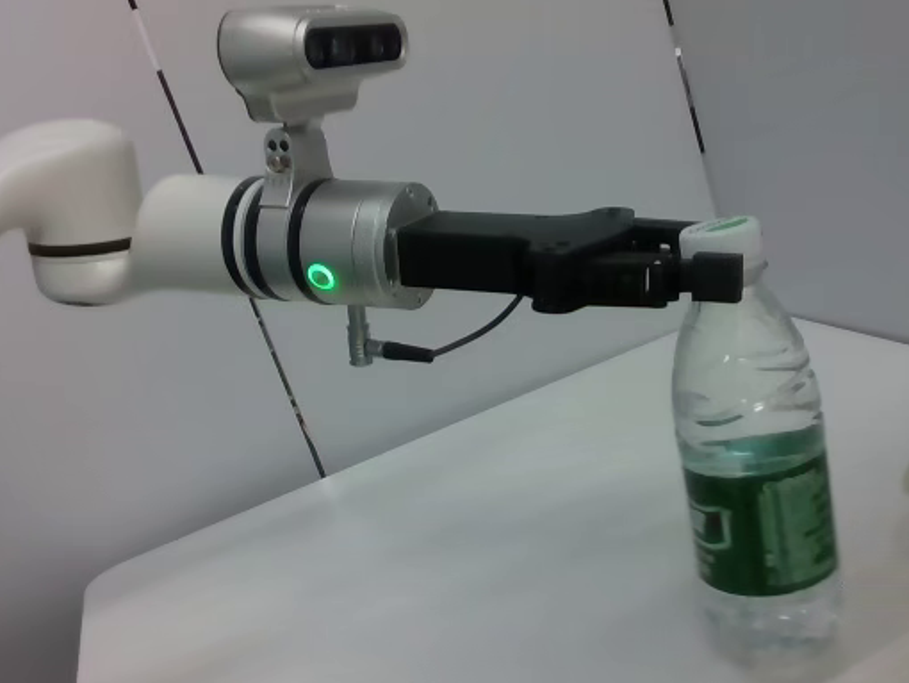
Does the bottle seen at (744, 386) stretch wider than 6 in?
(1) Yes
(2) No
(2) No
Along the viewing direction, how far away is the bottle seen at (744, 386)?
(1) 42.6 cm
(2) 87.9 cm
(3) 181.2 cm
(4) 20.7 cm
(1) 42.6 cm
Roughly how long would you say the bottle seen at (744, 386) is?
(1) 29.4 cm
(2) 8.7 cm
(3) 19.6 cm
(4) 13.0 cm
(3) 19.6 cm
